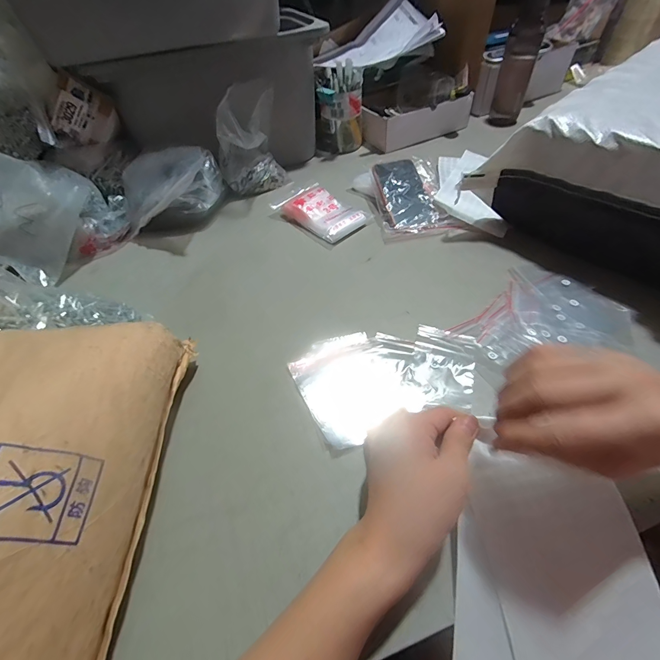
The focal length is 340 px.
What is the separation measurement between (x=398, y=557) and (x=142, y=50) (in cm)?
72.5

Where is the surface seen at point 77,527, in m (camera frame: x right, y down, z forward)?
(-0.156, 0.122, 0.207)

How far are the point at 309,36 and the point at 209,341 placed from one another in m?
0.54

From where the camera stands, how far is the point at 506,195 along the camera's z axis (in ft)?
1.63

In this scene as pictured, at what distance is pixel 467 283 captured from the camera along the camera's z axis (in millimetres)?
470

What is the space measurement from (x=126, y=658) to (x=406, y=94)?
102.0 centimetres

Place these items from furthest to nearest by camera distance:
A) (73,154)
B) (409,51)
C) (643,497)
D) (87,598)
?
1. (409,51)
2. (73,154)
3. (643,497)
4. (87,598)

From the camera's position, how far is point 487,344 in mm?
394

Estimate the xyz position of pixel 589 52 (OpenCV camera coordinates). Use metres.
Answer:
(0.714, -0.764, 0.925)

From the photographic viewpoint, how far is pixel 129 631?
252 millimetres

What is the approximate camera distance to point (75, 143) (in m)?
0.55

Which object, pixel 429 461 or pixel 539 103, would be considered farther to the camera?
pixel 539 103

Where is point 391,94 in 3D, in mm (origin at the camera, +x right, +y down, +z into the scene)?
(141, -539, 767)

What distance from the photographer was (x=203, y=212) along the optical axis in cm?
57.1

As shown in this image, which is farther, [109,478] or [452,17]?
[452,17]

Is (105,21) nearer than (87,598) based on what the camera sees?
No

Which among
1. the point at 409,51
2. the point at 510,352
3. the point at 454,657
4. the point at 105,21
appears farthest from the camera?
the point at 409,51

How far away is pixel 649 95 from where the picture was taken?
424 millimetres

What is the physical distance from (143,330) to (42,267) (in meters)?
0.33

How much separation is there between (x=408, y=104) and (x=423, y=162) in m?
0.29

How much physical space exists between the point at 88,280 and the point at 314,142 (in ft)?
1.69

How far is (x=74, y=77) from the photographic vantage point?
518 millimetres

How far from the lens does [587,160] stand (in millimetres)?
399
